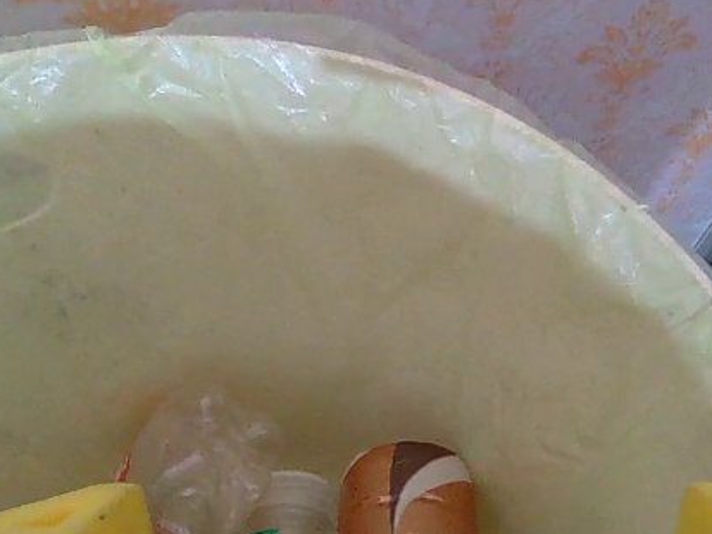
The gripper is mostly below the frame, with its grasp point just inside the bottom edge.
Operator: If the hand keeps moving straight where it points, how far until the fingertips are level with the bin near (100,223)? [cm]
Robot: Roughly 13.4 centimetres.
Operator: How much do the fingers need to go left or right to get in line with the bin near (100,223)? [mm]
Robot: 102 millimetres to the left, roughly.
